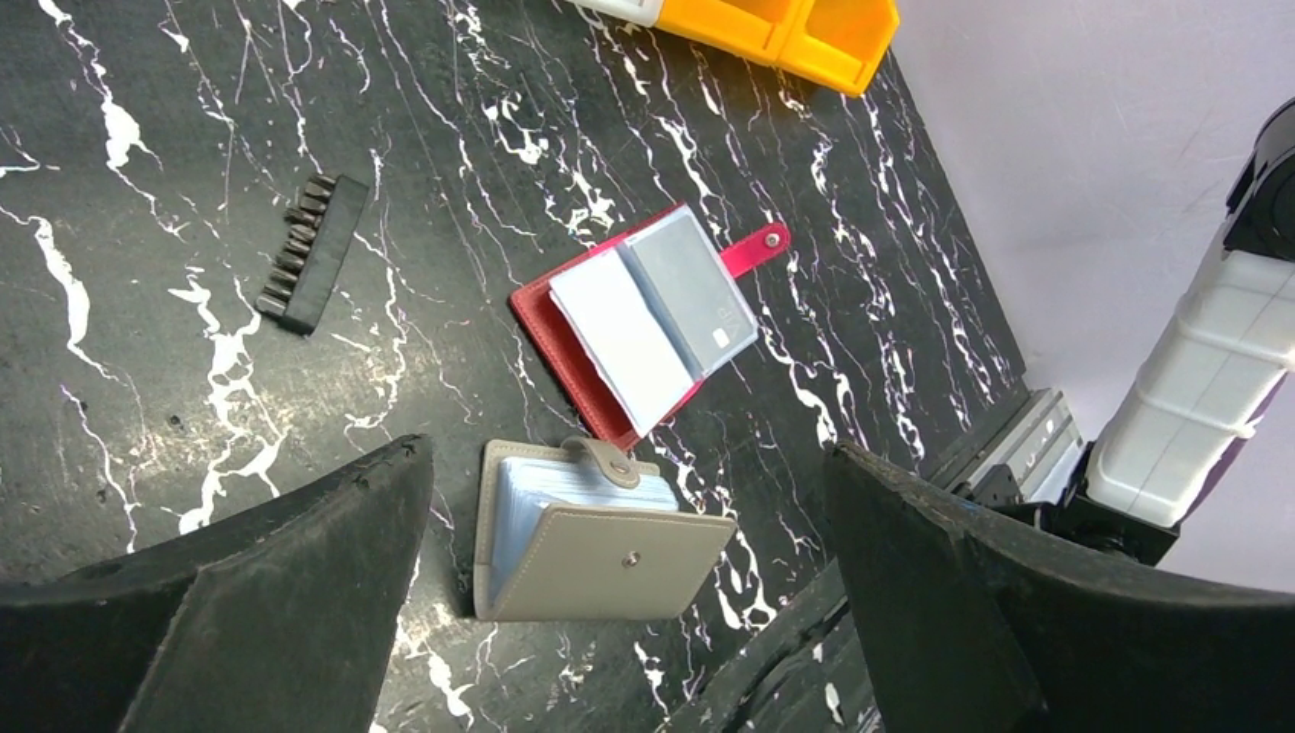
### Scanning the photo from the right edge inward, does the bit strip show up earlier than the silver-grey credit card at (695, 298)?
No

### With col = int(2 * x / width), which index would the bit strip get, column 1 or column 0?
Column 0

